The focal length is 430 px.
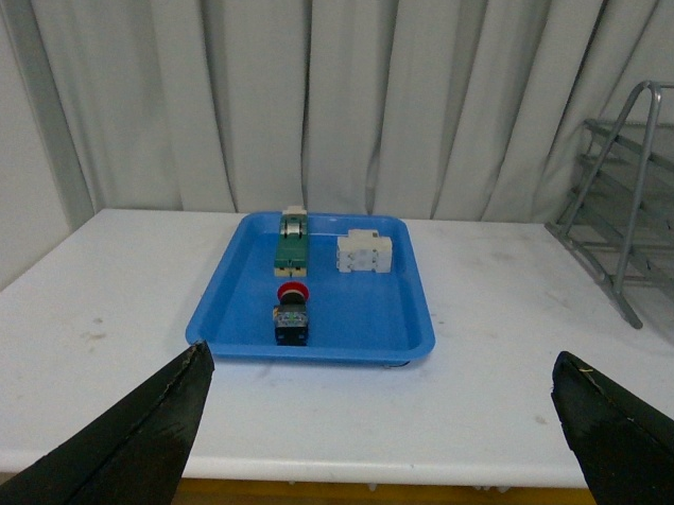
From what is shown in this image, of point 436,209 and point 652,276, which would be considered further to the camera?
point 436,209

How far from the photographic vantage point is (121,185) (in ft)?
2.448

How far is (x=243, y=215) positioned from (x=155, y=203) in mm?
164

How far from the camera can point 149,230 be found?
0.705 m

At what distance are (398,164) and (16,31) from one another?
57.7 cm

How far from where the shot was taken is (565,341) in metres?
0.502

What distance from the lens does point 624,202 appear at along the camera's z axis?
597 mm

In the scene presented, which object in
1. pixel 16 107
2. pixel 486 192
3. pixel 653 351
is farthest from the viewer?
pixel 486 192

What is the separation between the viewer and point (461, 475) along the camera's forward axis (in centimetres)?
35.6

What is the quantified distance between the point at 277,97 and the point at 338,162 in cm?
14.3

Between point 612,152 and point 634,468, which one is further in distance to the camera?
point 612,152

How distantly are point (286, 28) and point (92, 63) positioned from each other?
0.298 metres

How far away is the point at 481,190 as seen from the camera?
0.737 meters

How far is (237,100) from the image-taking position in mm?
650

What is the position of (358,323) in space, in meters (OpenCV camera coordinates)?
(0.026, 0.086, 0.518)

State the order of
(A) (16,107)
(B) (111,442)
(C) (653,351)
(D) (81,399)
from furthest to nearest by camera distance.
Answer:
1. (A) (16,107)
2. (C) (653,351)
3. (D) (81,399)
4. (B) (111,442)

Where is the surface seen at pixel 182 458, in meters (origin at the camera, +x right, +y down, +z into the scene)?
(-0.032, 0.043, 0.087)

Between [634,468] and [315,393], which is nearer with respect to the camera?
[634,468]

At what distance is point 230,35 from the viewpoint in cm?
60.0

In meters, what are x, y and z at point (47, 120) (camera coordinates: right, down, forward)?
(-0.439, -0.200, 0.639)

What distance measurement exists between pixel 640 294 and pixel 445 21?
1.533 ft

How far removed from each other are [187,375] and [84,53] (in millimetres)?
715

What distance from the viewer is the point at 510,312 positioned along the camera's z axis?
545 millimetres
